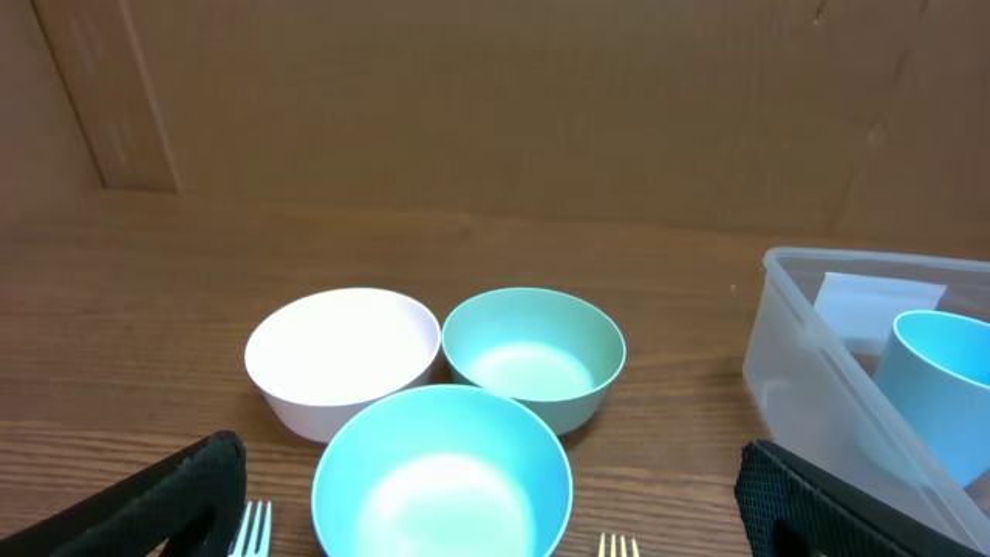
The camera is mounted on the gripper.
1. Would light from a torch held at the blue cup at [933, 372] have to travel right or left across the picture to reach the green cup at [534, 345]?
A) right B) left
B)
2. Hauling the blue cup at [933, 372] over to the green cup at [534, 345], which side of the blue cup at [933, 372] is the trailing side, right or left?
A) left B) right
B)
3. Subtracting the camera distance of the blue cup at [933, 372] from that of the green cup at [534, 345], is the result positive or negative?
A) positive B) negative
A)
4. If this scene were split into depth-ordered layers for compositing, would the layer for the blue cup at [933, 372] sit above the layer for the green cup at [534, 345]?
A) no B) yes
B)
